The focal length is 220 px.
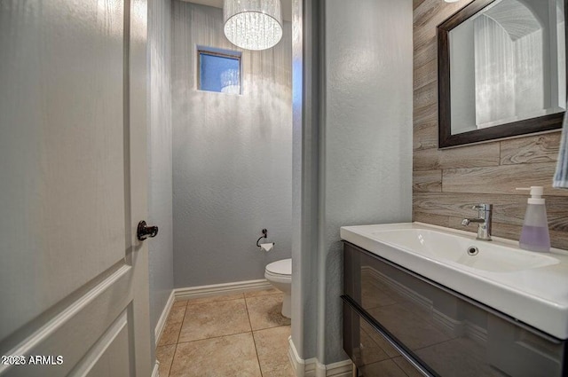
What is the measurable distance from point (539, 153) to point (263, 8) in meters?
1.74

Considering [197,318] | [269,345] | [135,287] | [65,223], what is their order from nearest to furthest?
[65,223] → [135,287] → [269,345] → [197,318]

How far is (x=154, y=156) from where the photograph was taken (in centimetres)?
150

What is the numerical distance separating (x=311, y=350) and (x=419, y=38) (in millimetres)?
1930

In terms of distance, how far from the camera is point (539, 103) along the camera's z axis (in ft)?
2.69

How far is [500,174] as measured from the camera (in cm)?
94

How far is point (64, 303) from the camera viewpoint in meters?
0.45

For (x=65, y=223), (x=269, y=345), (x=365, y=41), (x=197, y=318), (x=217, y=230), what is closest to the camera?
(x=65, y=223)

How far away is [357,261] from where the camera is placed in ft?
3.49

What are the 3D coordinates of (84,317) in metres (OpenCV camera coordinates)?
(-0.46, 0.30, 0.51)

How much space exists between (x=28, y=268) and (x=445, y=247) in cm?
134

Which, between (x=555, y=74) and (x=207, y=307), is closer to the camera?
(x=555, y=74)

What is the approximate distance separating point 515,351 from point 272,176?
203 centimetres

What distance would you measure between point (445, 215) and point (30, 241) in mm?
1529

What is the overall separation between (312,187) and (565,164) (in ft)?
2.90

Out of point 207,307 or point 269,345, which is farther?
point 207,307

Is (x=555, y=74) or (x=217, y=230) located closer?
(x=555, y=74)

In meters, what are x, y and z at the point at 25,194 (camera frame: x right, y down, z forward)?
(-0.43, 0.01, 0.36)

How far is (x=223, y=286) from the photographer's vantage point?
2211 millimetres

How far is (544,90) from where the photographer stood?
0.81 metres

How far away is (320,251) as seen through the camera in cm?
121

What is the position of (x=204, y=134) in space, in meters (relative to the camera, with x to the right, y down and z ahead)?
(-0.77, -0.53, 2.14)

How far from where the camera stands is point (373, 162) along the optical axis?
4.18 ft
